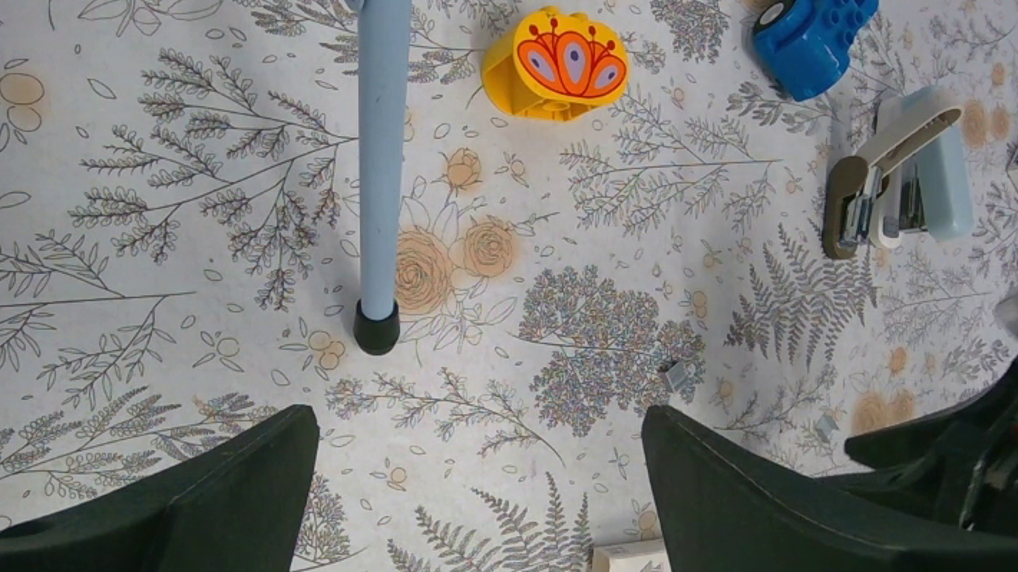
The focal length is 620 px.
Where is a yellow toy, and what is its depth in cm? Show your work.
Pixel: (554, 72)
Opposite edges: (486, 55), (627, 73)
Span in pixels = √((627 − 486)² + (73 − 55)²) = 142 px
Real span ≈ 6.7 cm
Distance from the camera = focal length × real span / span in pixels = 620 × 6.7 / 142 = 29.3 cm
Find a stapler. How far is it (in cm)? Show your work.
Pixel: (896, 187)
Opposite edges: (885, 101), (899, 243)
Span in pixels = √((899 − 885)² + (243 − 101)²) = 143 px
Real span ≈ 10.2 cm
Distance from the camera = focal length × real span / span in pixels = 620 × 10.2 / 143 = 44.2 cm
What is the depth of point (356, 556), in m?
0.278
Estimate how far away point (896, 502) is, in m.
0.292
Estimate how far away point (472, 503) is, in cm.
30.3
